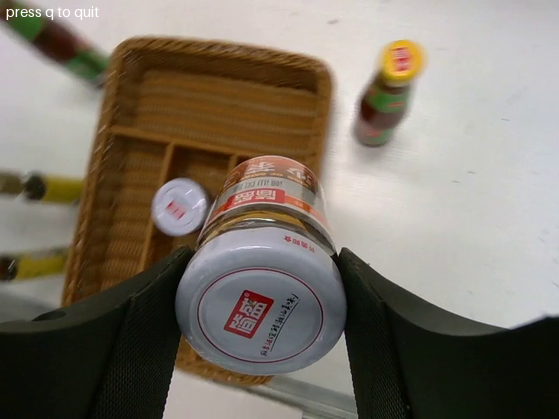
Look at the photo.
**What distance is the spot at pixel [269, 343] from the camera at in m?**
0.123

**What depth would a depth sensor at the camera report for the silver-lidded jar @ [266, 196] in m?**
0.138

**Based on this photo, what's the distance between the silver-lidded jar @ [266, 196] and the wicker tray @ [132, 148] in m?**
0.412

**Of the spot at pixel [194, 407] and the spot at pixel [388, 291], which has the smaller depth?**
spot at pixel [388, 291]

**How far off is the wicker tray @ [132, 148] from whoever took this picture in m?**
0.485

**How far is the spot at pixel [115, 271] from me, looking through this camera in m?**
0.487

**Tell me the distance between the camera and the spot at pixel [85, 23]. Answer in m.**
0.514

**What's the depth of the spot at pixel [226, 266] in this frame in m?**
0.110

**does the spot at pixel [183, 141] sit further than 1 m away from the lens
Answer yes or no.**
no

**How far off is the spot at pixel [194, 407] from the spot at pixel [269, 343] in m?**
0.422

